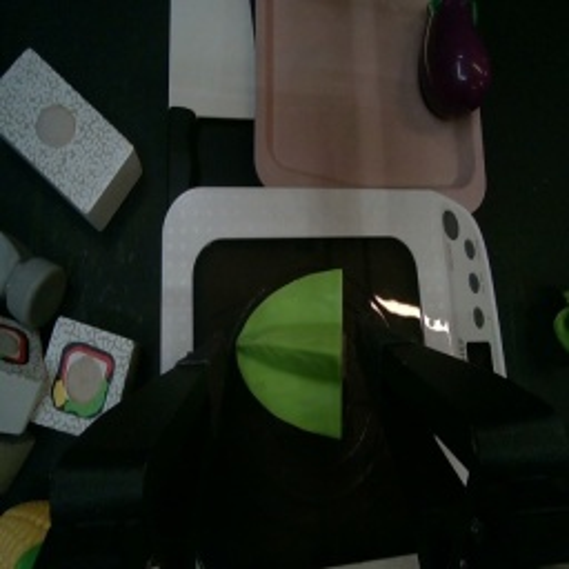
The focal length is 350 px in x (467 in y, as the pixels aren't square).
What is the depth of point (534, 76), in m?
0.244
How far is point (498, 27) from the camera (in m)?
0.247
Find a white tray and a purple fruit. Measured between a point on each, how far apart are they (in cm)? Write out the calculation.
White tray: at (205, 223), depth ≈ 16.2 cm
Purple fruit: at (456, 56), depth ≈ 19.7 cm
Difference across the image ≈ 15.5 cm
Depth difference = 19.7 − 16.2 = 3.5 cm
Straight-line distance = √(difference across the image² + depth difference²) = √(15.5² + 3.5²) = 15.9 cm
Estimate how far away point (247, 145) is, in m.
0.202
